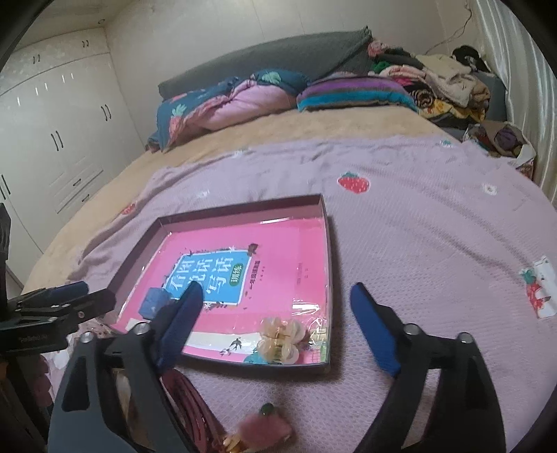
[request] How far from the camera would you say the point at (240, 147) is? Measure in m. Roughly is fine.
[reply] Estimated at 0.70 meters.
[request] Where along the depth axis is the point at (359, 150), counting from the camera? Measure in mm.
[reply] Close to 454 millimeters.
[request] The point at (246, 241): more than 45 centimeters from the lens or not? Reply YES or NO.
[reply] NO
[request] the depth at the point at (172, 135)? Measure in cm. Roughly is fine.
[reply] Roughly 112 centimeters from the viewpoint.
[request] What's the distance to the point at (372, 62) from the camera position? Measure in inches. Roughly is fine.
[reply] Maybe 51 inches.
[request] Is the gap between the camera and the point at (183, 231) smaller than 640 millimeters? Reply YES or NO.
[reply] YES
